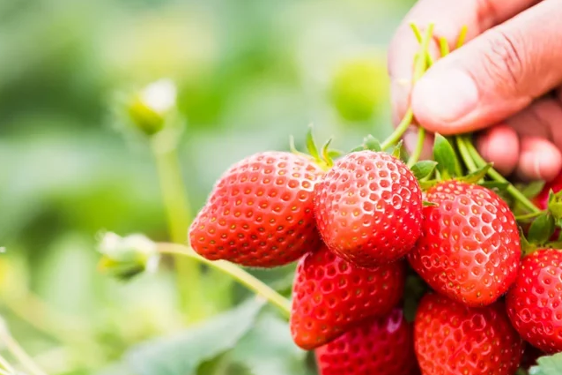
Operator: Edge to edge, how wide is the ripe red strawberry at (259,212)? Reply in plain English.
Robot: To grasp the ripe red strawberry at (259,212), the gripper must open about 2.7 cm.
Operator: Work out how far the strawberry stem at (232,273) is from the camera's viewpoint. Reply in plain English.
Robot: From the look of it, the strawberry stem at (232,273) is 34.7 cm from the camera.
